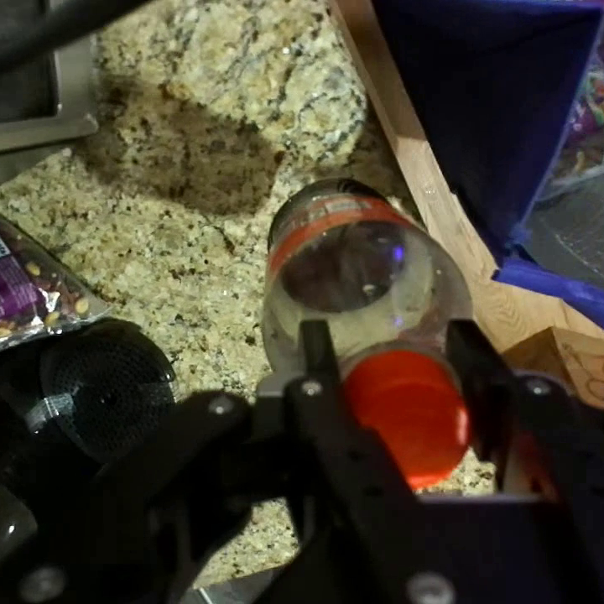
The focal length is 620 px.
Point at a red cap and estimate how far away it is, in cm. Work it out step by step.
Position in the image: (402, 395)
Edges: (371, 356), (457, 464)
Size in the image = √((457 - 371)² + (464 - 356)²) = 138 px
True size ≈ 3.1 cm
Depth = focal length × true size / size in the image = 620 × 3.1 / 138 = 13.9 cm
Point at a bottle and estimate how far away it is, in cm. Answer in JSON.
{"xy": [361, 273], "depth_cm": 19.1}
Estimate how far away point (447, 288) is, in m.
0.194
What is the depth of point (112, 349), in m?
0.521
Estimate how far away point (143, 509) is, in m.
0.091
